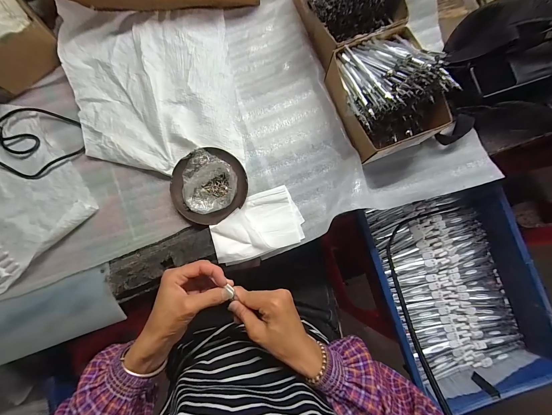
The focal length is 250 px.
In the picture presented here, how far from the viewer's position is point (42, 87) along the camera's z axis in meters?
0.409

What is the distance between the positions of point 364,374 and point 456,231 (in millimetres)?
379

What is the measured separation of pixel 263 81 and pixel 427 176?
309 millimetres

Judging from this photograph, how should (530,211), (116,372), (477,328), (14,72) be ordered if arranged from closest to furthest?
(116,372), (14,72), (477,328), (530,211)

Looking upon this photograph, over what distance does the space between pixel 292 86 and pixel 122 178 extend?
0.315 meters

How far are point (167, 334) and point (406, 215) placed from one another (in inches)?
19.11

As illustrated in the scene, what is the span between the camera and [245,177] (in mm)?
391

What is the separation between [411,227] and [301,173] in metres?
0.285

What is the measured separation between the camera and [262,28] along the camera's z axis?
424 mm

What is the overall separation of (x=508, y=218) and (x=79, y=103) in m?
0.785

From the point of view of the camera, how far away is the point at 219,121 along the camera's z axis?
1.337 feet

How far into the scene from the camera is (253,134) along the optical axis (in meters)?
0.414

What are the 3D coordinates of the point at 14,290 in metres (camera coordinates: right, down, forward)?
(-0.394, 0.125, 0.378)

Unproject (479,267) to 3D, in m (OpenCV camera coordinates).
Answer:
(0.431, 0.127, 0.533)

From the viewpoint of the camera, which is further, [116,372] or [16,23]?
[16,23]

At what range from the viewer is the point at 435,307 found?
52.4cm

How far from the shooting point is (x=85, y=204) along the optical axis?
0.381 metres

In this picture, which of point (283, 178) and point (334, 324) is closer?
point (283, 178)

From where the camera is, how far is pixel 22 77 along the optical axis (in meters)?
0.391

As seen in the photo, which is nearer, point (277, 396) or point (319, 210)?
point (277, 396)

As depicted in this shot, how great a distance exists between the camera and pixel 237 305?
33.6cm

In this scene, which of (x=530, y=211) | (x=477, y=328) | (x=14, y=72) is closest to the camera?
(x=14, y=72)

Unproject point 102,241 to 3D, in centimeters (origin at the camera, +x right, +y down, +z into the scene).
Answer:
(-27.0, 5.3, 39.3)
